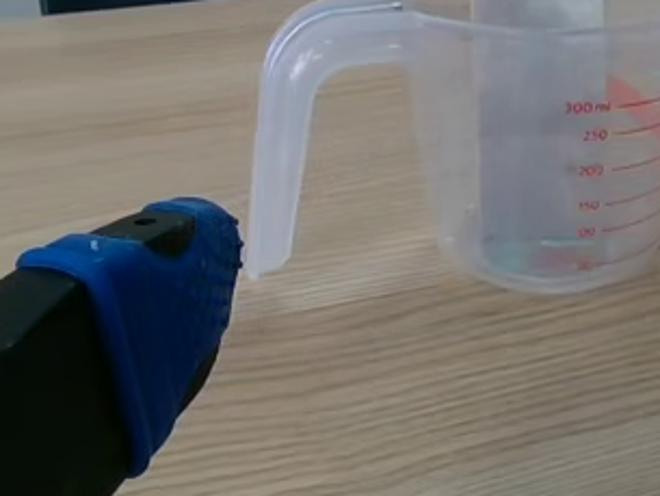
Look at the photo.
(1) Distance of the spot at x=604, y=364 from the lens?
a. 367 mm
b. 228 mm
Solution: b
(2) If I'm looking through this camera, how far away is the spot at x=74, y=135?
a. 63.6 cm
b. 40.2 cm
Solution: b
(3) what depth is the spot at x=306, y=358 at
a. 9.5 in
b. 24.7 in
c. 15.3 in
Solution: a
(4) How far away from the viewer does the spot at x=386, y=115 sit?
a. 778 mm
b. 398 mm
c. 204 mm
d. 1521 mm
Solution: b
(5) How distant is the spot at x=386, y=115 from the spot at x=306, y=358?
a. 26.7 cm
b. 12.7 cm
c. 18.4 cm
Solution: c
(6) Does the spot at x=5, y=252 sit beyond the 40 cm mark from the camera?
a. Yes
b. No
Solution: b
